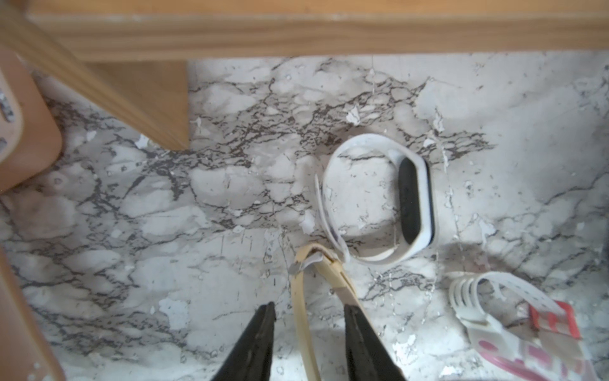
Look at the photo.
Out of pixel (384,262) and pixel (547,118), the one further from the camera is pixel (547,118).
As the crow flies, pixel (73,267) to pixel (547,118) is twenty-nine centimetres.
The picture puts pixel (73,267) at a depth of eleven centimetres.
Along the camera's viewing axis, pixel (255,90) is thirteen centimetres out.
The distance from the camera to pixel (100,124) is twelve centimetres.
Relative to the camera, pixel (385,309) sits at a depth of twelve centimetres.
